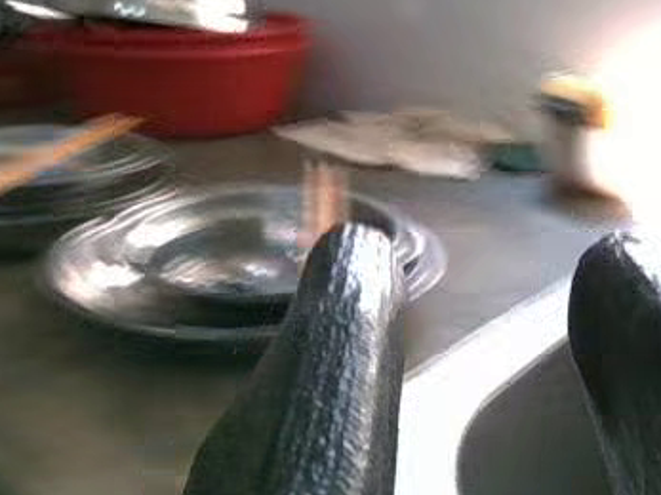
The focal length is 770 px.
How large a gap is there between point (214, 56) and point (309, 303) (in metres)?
0.704

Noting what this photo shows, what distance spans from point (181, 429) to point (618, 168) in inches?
15.94

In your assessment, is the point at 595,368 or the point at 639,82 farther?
the point at 639,82

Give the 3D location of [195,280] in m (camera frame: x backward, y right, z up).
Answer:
(-0.405, -0.067, -0.016)

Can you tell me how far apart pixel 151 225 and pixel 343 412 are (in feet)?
1.153

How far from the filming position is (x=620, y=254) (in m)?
0.088

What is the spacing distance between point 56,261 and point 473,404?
0.208 metres

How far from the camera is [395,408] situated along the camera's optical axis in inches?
3.00

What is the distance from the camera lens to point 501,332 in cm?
38.1

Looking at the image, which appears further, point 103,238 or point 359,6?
point 359,6

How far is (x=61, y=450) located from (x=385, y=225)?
194mm

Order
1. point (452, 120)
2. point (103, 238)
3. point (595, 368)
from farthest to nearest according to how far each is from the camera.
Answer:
1. point (452, 120)
2. point (103, 238)
3. point (595, 368)

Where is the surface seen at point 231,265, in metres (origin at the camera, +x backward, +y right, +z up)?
(-0.420, -0.051, -0.009)

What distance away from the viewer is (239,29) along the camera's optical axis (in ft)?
2.550

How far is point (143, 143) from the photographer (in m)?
0.563

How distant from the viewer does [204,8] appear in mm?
774

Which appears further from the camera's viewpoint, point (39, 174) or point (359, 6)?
point (359, 6)

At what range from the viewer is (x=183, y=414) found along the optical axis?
315 mm

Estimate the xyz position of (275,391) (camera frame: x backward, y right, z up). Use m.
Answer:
(-0.068, -0.004, -0.012)

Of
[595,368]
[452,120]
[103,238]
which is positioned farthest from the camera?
[452,120]

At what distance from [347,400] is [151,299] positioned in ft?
0.973

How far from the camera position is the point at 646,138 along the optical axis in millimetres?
569

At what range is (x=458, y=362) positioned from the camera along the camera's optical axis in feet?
1.156
